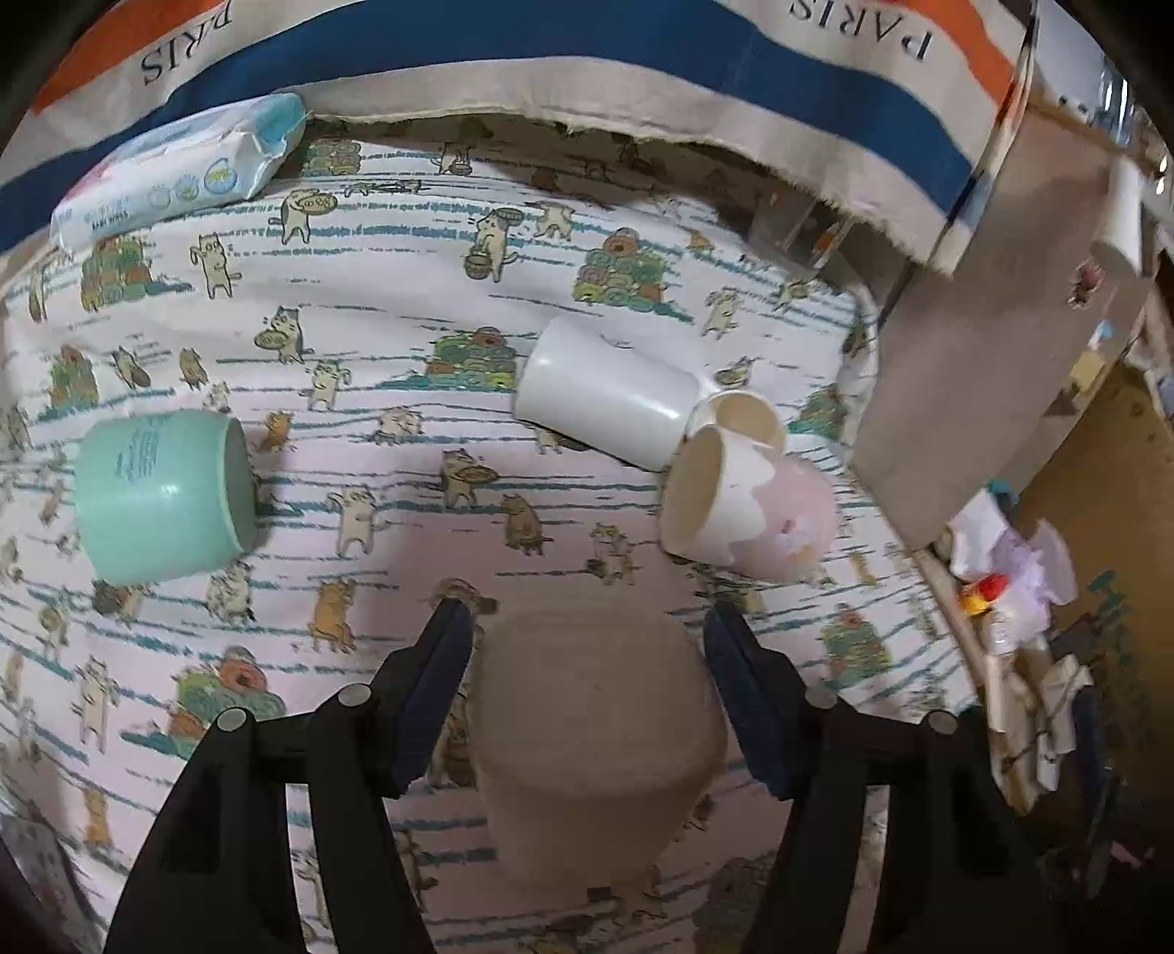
Input: The white cup located at 613,398 is how far from the camera? Answer in centimetres.
Output: Approx. 28.4 cm.
Input: Which of the pink-and-white cup located at 748,508 and the cat-print cloth is at the greater distance from the camera?
Output: The cat-print cloth.
Input: From this photo, how wide is the white cup located at 613,398? Answer in centimetres.
Output: Approx. 7.1 cm.
Input: How long does the white cup located at 613,398 measure from end to end? Answer in centimetres.
Output: Approx. 11.0 cm.
